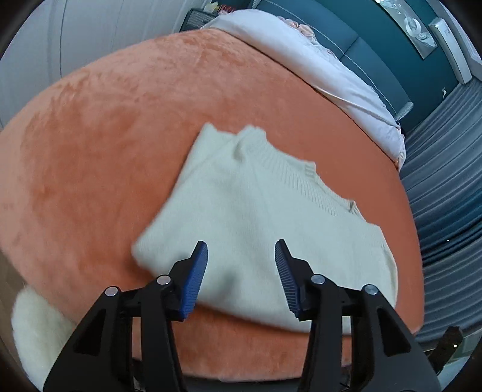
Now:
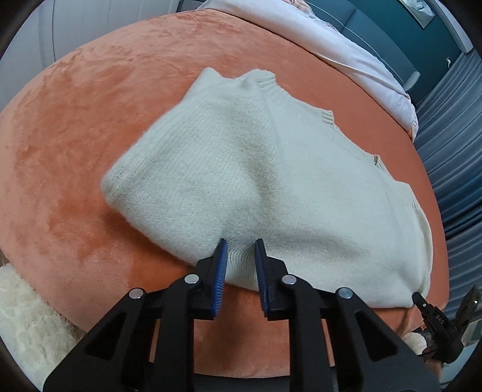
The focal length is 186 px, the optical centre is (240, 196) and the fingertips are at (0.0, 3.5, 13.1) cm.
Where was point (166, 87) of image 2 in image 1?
[170, 143]
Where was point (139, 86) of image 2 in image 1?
[146, 138]
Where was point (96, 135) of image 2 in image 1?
[111, 191]
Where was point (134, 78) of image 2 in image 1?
[141, 127]
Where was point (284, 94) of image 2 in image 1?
[272, 154]
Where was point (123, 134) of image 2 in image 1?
[135, 194]
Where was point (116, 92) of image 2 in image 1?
[125, 142]
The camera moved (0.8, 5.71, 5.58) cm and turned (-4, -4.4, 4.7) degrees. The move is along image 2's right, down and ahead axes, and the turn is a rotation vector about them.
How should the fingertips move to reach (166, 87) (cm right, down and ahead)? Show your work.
Match in image 1: (170, 143)
Lens distortion: too large to triangulate
Depth ≈ 20.9 cm
Right of the camera ≈ -10.2 cm
Down from the camera ≈ -14.9 cm
Offset = (right, down, depth) - fingertips = (-10.2, -14.9, 20.9) - (0.0, 3.5, 13.1) = (-10.2, -18.4, 7.8) cm
Would the fingertips close on that exact spot? no
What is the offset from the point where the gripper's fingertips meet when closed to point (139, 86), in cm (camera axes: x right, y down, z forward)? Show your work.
Match in image 1: (146, 138)
Lens distortion: too large to triangulate
Depth ≈ 19.3 cm
Right of the camera ≈ -13.7 cm
Down from the camera ≈ -15.0 cm
Offset = (right, down, depth) - fingertips = (-13.7, -15.0, 19.3) - (0.0, 3.5, 13.1) = (-13.7, -18.5, 6.2) cm
Would the fingertips close on that exact spot? no
